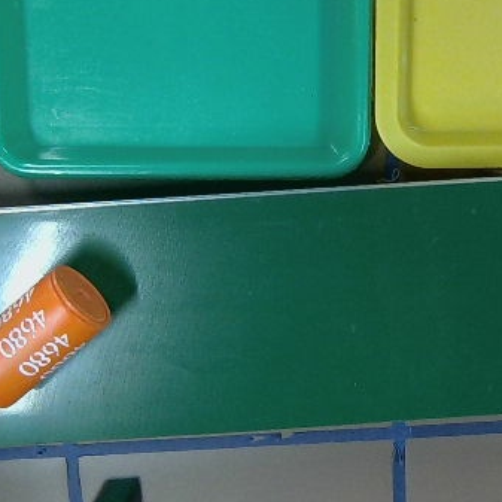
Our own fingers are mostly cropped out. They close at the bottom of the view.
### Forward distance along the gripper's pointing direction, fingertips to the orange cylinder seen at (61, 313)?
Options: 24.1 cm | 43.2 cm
24.1 cm

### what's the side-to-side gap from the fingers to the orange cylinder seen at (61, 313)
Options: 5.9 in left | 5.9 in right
5.9 in left

